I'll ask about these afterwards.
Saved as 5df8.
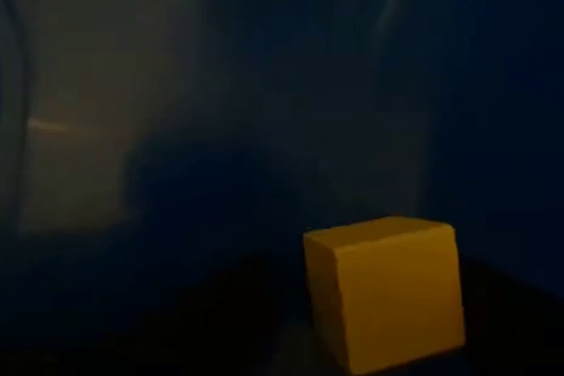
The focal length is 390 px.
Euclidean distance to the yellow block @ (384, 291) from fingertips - 25 millimetres
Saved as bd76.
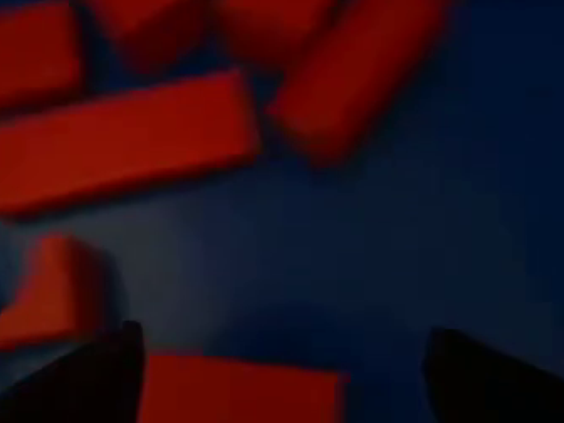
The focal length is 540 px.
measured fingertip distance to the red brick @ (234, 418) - 46 millimetres
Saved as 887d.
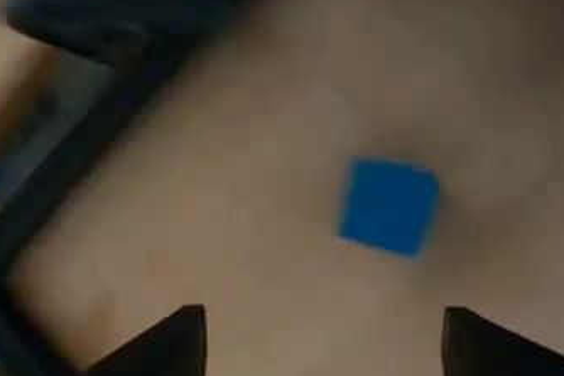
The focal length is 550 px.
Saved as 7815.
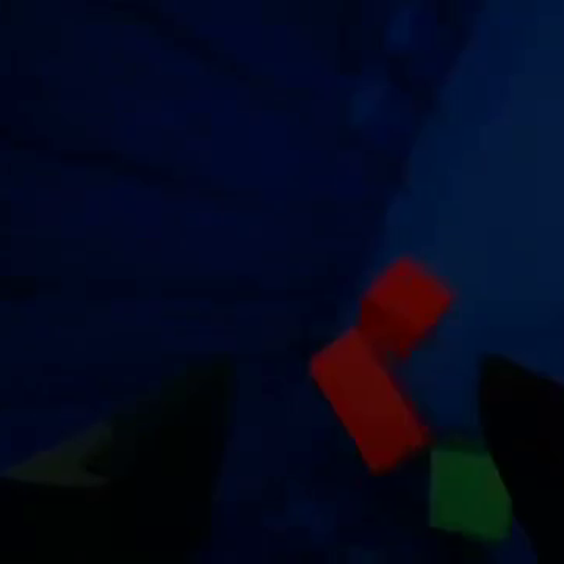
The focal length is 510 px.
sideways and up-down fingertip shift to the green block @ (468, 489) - 49 millimetres right and 84 millimetres down
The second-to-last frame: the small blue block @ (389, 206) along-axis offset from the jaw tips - 96 millimetres
